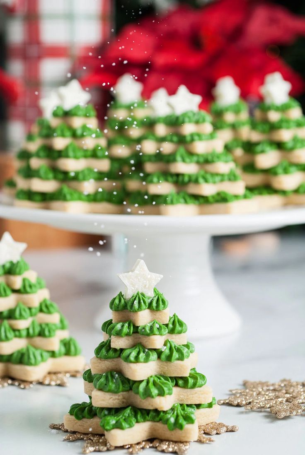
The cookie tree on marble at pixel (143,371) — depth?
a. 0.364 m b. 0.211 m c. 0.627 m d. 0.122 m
c.
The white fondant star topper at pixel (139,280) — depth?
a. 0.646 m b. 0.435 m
a.
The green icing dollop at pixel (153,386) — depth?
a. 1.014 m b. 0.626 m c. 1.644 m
b.
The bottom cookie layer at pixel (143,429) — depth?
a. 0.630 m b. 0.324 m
a.
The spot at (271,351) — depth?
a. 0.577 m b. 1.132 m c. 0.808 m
c.
